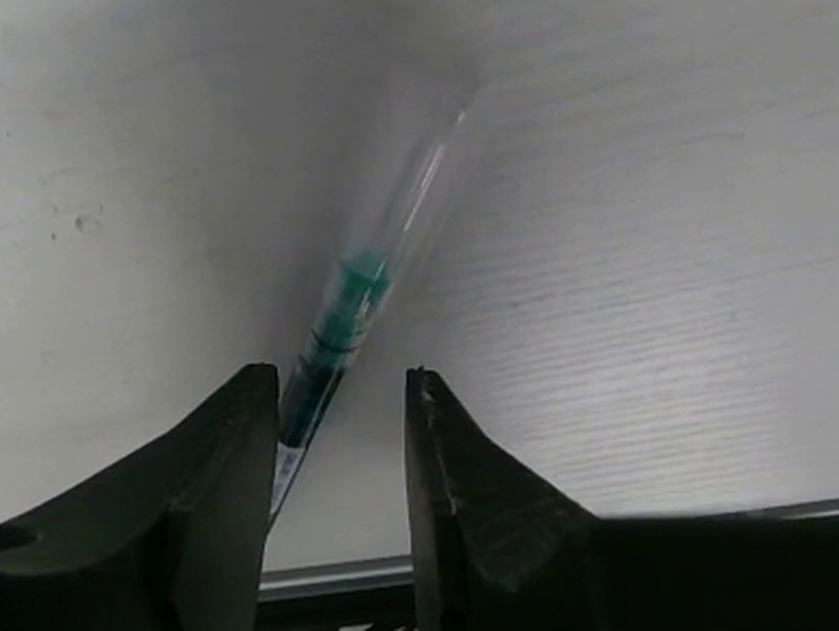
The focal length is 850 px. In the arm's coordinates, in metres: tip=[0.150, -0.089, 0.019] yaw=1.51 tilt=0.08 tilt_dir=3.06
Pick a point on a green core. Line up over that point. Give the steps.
Green core: pixel (349, 304)
Where the gripper would land: (340, 339)
Gap right in the picture: about 0.001 m
Gap up in the picture: about 0.010 m
Picture right, in the arm's axes = (cos(yaw), sin(yaw)) = (cos(1.51), sin(1.51)) = (0.061, 0.998)
Picture up, in the arm's axes = (-sin(yaw), cos(yaw)) = (-0.998, 0.061)
Move = gap right * picture right + gap up * picture up = 0.001 * (0.061, 0.998) + 0.010 * (-0.998, 0.061) = (-0.010, 0.002) m
Target = tip + move = (0.150, -0.089) + (-0.010, 0.002) = (0.140, -0.087) m
Distance to move = sqrt((-0.010)^2 + 0.002^2) = 0.010 m
Lined up before the move (within 0.02 m)? 0.010 < 0.02, so yes
